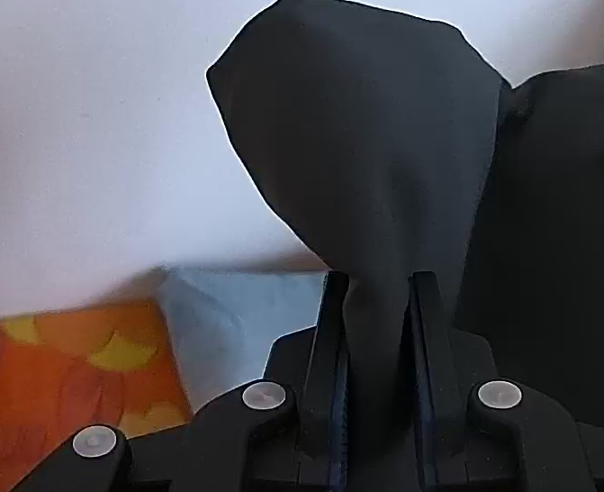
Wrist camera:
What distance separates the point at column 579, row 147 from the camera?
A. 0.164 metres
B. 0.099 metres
A.
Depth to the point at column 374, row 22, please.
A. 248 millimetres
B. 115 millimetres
B.
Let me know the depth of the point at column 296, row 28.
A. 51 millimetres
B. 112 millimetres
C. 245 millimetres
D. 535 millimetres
B.
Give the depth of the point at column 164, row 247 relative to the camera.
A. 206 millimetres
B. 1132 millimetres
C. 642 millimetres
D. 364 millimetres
D.
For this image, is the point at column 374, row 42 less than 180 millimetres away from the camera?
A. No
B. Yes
B.
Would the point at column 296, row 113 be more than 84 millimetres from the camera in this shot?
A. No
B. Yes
B.
